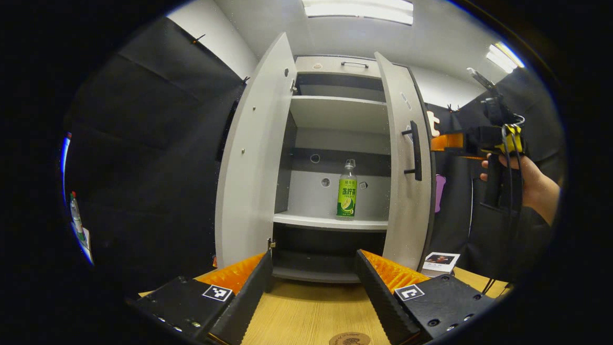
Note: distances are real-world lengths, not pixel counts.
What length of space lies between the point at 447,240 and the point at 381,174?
0.924 meters

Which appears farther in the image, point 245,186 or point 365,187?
point 365,187

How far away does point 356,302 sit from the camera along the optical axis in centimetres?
40.7

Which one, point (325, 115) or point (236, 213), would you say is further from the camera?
point (325, 115)

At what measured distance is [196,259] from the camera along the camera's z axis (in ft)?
2.466

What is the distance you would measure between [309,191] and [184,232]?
0.763m

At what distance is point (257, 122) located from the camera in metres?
0.324

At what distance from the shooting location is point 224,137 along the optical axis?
1127 mm

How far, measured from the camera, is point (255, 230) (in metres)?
0.347

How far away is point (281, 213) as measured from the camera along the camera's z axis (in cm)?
62.4

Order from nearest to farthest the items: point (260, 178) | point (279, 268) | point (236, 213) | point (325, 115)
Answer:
point (236, 213), point (260, 178), point (279, 268), point (325, 115)

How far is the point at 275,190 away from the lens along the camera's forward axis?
1.558 feet

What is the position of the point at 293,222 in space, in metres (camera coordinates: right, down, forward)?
(-0.037, 0.153, 0.447)

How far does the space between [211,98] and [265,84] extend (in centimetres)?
86.8

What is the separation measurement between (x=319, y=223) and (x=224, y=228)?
27.3 cm

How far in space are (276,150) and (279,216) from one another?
0.221m

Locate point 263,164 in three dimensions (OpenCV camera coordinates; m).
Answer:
(-0.100, -0.022, 0.385)

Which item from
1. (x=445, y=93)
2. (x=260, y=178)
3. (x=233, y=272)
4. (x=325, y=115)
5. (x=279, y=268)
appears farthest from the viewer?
(x=445, y=93)

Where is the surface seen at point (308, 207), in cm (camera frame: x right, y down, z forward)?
(0.8, 17.9, 75.6)

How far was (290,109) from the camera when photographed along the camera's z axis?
2.082 ft

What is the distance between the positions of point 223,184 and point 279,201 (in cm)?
39.2

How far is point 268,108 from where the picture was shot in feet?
1.231

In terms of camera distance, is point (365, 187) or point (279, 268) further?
point (365, 187)
